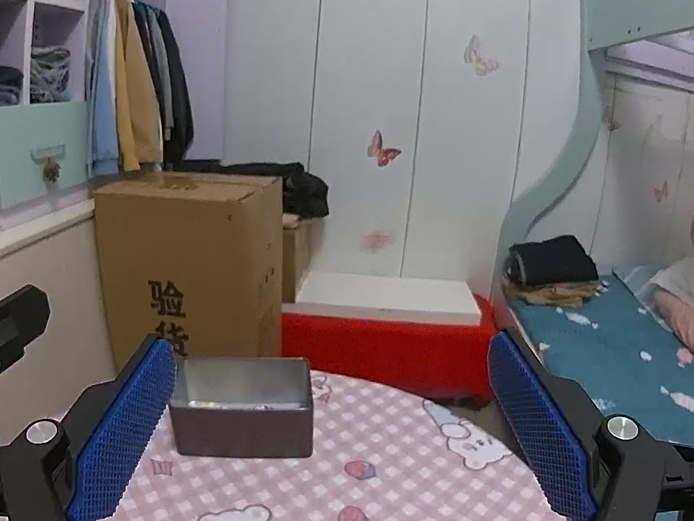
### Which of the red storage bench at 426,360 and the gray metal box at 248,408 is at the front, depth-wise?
gray metal box

